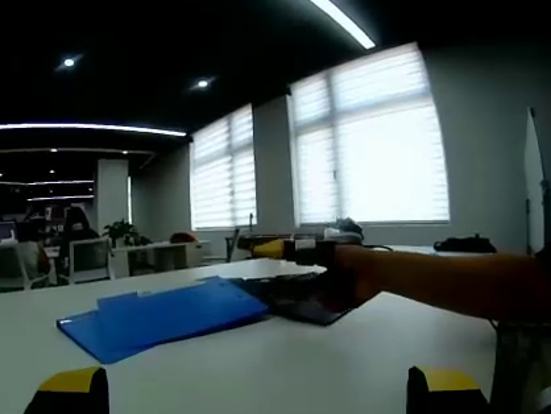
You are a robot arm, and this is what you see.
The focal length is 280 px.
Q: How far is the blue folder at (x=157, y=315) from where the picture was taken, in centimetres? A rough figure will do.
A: 49 cm.
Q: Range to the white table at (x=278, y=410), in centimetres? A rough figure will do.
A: 23 cm.
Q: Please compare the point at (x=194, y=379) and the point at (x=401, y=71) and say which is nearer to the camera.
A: The point at (x=194, y=379).
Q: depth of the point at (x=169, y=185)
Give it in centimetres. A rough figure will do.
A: 651 cm.
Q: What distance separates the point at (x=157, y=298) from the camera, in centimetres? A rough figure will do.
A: 56 cm.
